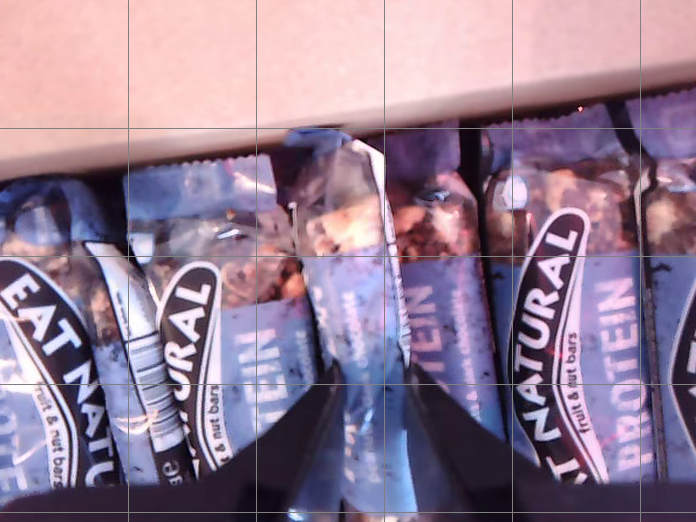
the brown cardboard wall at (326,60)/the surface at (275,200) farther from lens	The surface at (275,200).
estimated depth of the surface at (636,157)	0.13 m.
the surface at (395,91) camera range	0.11 m.
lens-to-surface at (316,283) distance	0.12 m.
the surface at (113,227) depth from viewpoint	0.14 m.
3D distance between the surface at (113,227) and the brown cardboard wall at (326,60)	0.07 m.
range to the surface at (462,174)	0.14 m.
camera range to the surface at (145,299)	0.14 m.
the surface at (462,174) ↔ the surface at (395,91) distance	0.04 m.
